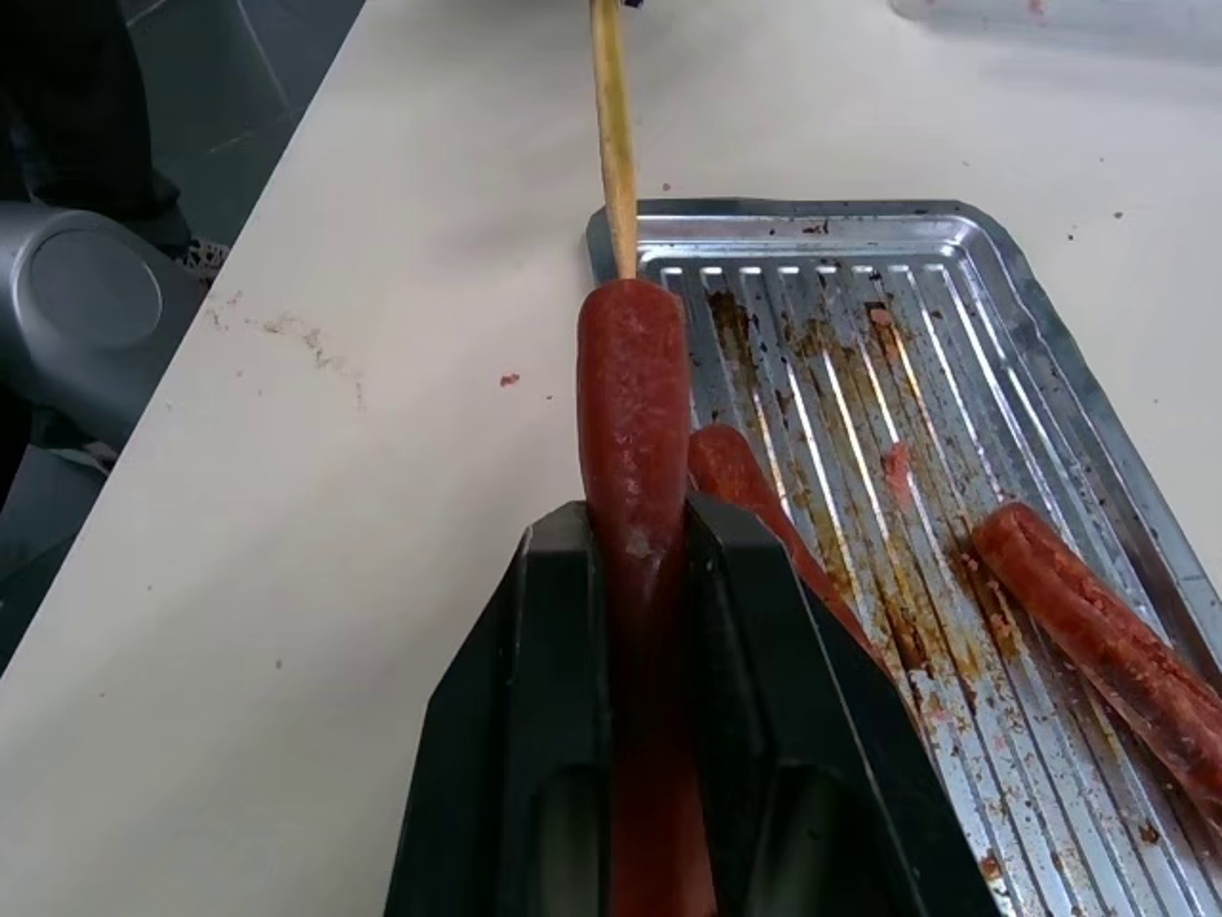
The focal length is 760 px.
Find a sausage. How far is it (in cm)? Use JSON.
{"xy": [1135, 669], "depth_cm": 16.5}
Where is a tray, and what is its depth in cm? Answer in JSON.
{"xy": [860, 329], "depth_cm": 22.2}
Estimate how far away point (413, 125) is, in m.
0.245
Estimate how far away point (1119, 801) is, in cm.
16.5
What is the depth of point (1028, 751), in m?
0.169
